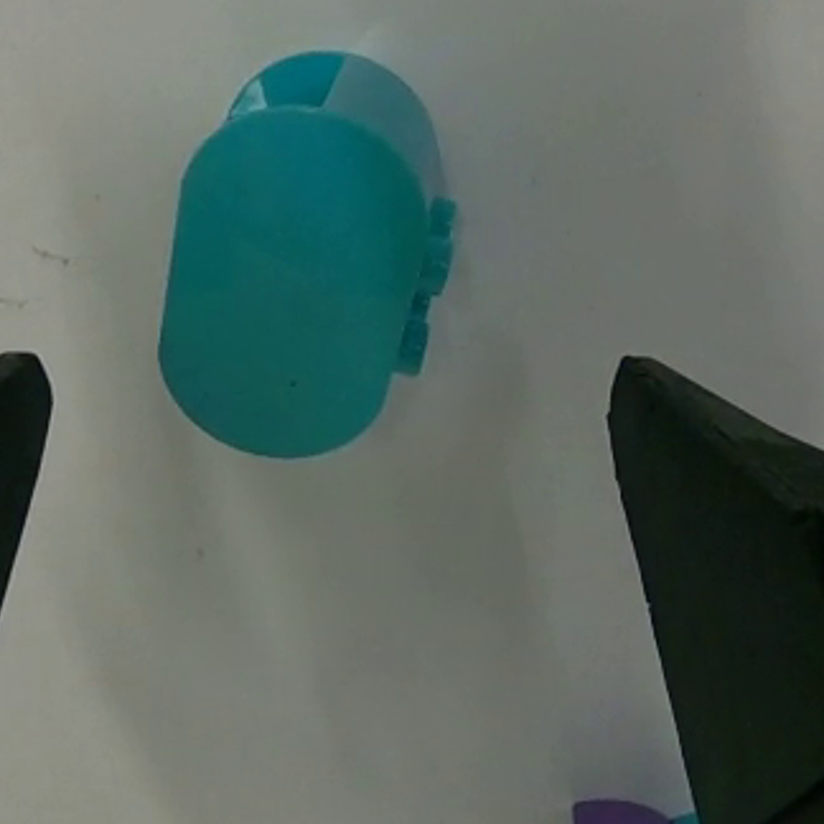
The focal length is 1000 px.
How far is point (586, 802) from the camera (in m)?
0.246
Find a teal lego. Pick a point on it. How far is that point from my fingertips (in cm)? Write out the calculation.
Where the fingertips would meet: at (323, 382), depth ≈ 14.9 cm
Teal lego: at (298, 273), depth ≈ 14.9 cm
Forward = object depth - fingertip depth = 14.9 - 14.9 = 0.0 cm
Right of the fingertips ≈ -0.4 cm
Down from the fingertips ≈ -1.6 cm
Distance = √(forward² + right² + down²) = √(0.0² + (-0.4)² + (-1.6)²) = 1.6 cm
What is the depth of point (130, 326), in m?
0.197
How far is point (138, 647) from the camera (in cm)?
23.9
